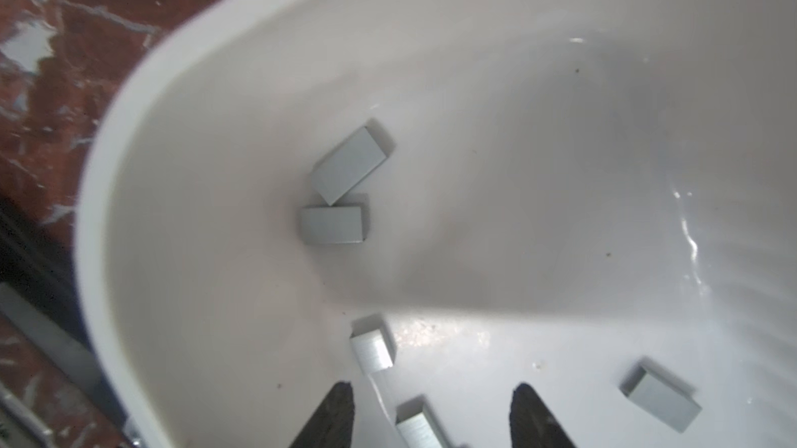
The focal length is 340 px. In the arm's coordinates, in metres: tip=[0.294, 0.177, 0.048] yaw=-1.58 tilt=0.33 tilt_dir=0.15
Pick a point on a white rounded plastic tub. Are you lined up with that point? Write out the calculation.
White rounded plastic tub: pixel (636, 79)
Spot straight below the gripper: (429, 330)
Gap right in the picture ≈ 0.069 m
Gap up in the picture ≈ 0.086 m
Picture right, in the arm's axes = (cos(yaw), sin(yaw)) = (cos(-1.58), sin(-1.58)) = (-0.009, -1.000)
Picture up, in the arm's axes = (-sin(yaw), cos(yaw)) = (1.000, -0.009)
Move = gap right × picture right + gap up × picture up = 0.069 × (-0.009, -1.000) + 0.086 × (1.000, -0.009) = (0.085, -0.070) m
Target = tip + move = (0.294, 0.177) + (0.085, -0.070) = (0.379, 0.107) m
Distance to move = √(0.085² + (-0.070)²) = 0.110 m
Lined up (within 0.02 m)? 0.110 ≥ 0.02, so no
